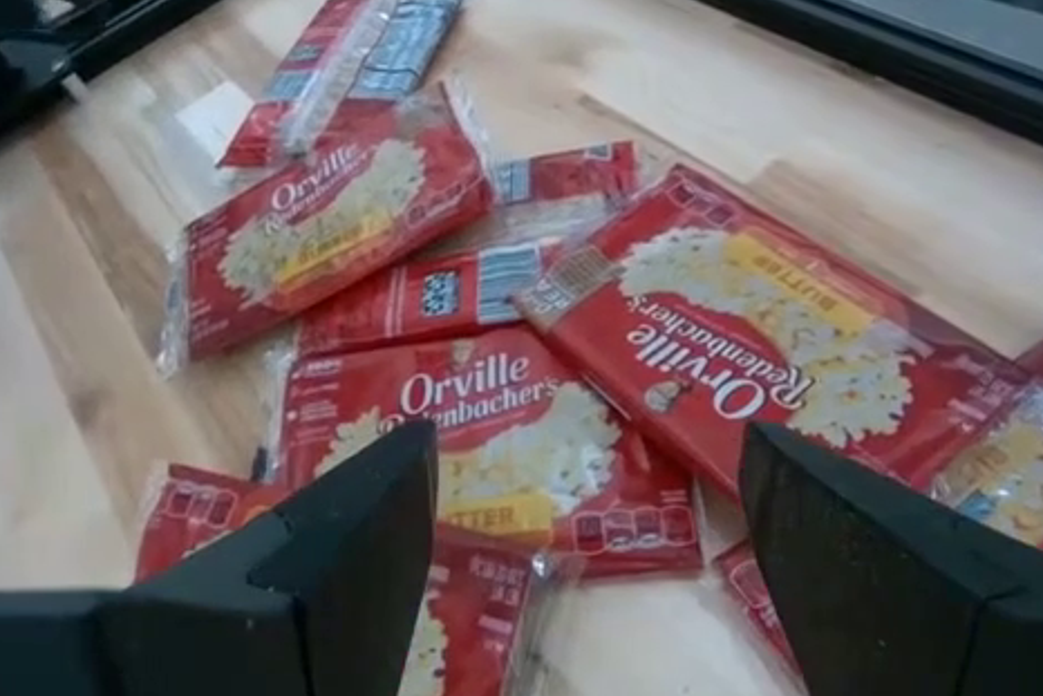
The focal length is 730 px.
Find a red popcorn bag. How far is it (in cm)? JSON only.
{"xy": [728, 327], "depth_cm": 28.2}
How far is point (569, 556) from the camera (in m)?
0.249
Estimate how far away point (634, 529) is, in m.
0.254
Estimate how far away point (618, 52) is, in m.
0.420
